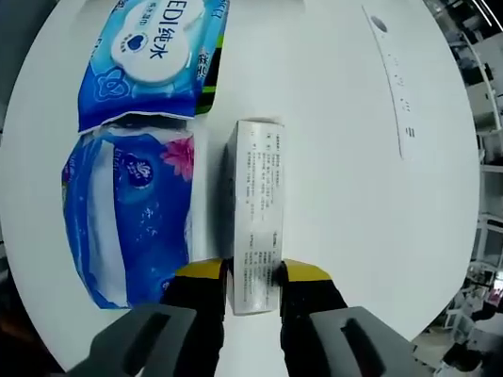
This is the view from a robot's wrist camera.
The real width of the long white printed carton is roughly 2.7 centimeters.
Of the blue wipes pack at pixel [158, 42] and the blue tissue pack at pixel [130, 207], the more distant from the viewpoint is the blue wipes pack.
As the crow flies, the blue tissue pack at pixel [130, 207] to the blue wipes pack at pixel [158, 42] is 12.5 centimeters.
